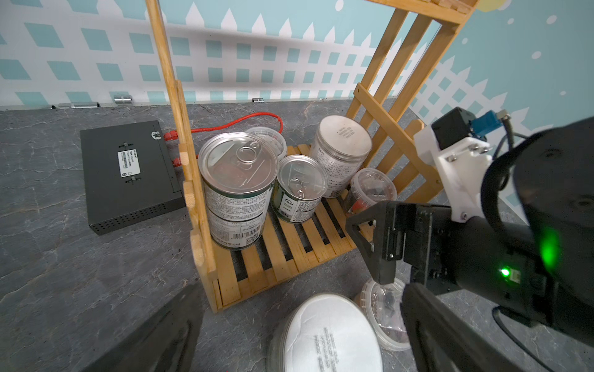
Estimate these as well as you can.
Is the gripper going to be short of the small tin seen at 302,177 even after moving 10 cm in the direction it points? Yes
hmm, the white-lidded canister seen at 324,338... left of my hand or right? right
How distant is the black box seen at 133,189 from the gripper fingertips? In cm, please. Round it. 28
camera to the white-lidded jar seen at 341,146 distance pls
In cm, please. Round it. 29
Robot, how far up or down in your own frame do you need to shift to line up with the white-lidded canister seen at 324,338? In cm, please. Round it. 9 down
Measured only along the gripper's pointing direction, how far away from the fingertips is the white-lidded canister seen at 324,338? In cm, please. Round it. 3
